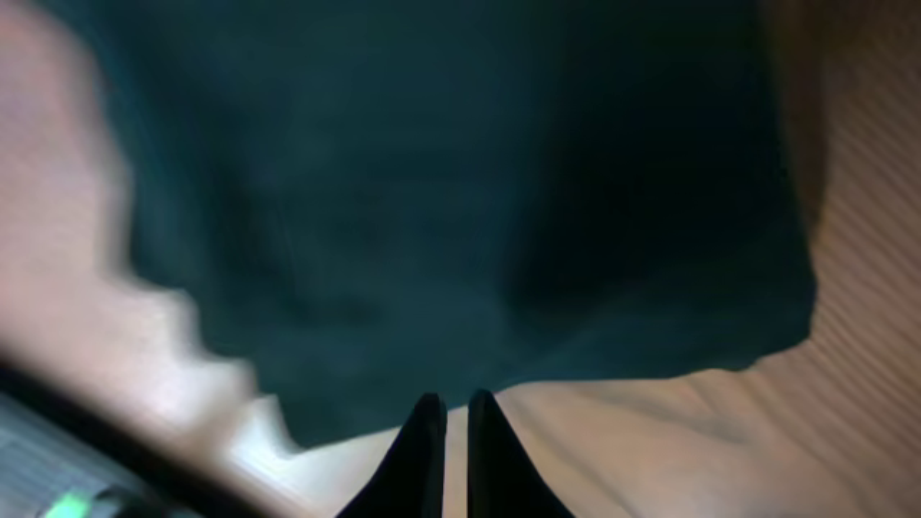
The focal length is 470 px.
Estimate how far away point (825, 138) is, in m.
0.150
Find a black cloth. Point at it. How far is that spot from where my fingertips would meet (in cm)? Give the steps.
Where the fingertips would meet: at (455, 428), depth ≈ 9.5 cm
Black cloth: at (462, 192), depth ≈ 16.5 cm
Forward = object depth − fingertip depth = 16.5 − 9.5 = 7.0 cm
Right of the fingertips ≈ 0.2 cm
Down from the fingertips ≈ -5.8 cm
Distance = √(forward² + right² + down²) = √(7.0² + 0.2² + (-5.8)²) = 9.1 cm
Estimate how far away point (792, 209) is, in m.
0.157
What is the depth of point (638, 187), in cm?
15.5
